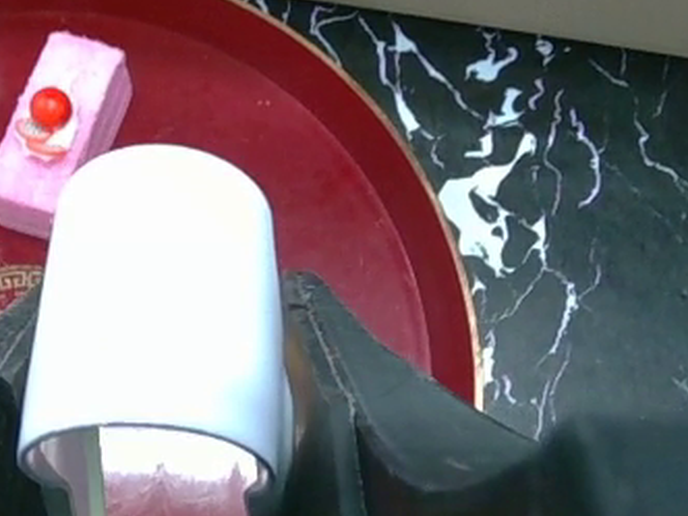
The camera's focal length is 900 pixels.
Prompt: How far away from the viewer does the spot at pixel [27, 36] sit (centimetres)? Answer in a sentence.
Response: Measured from the camera, the spot at pixel [27, 36] is 33.3 centimeters away.

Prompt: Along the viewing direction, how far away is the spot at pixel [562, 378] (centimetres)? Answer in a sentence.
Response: Along the camera's viewing axis, the spot at pixel [562, 378] is 32.8 centimeters out.

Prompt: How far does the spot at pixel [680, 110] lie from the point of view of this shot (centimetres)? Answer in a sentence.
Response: From the lens, the spot at pixel [680, 110] is about 36.7 centimeters away.

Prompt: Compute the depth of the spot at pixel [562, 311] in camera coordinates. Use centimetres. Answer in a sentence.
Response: In this image, the depth of the spot at pixel [562, 311] is roughly 33.5 centimeters.

